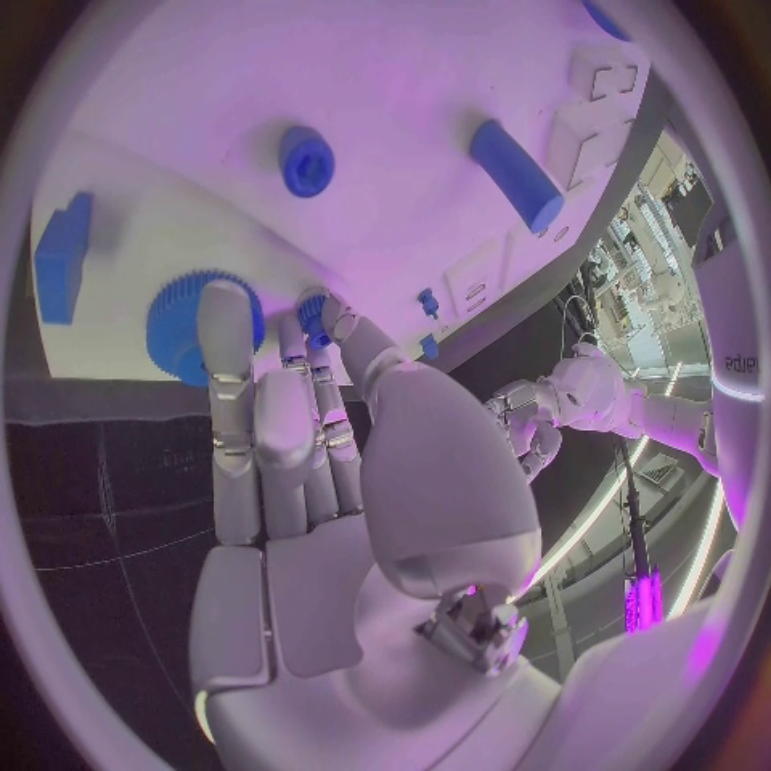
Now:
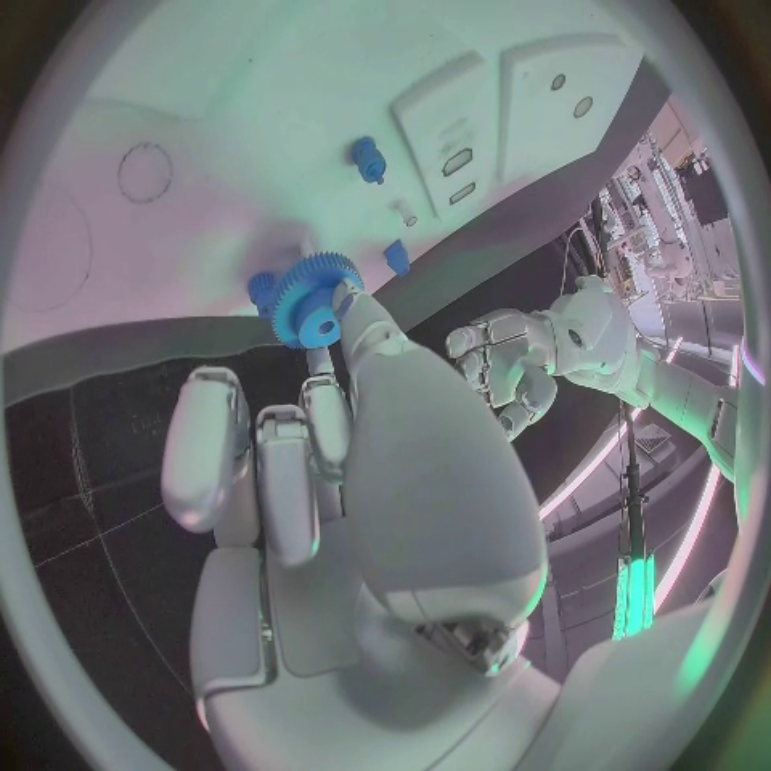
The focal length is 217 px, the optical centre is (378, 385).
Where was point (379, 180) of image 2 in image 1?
[434, 314]
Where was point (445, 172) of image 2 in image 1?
[468, 298]
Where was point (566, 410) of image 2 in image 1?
[570, 454]
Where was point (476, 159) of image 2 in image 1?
[487, 287]
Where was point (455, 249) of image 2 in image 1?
[467, 332]
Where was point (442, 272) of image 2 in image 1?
[456, 347]
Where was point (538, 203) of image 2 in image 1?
[532, 288]
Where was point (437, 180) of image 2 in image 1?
[462, 302]
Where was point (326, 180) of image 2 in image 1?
[401, 311]
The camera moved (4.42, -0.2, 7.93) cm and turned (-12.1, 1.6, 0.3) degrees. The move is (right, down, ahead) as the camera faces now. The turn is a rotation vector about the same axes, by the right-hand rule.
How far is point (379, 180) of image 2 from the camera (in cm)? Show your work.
Match in image 1: (434, 314)
Lens distortion: too large to triangulate
Depth by eye ≈ 9.3 cm
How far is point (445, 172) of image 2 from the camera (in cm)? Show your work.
Match in image 1: (468, 298)
Lens distortion: too large to triangulate
Depth by eye ≈ 11.9 cm
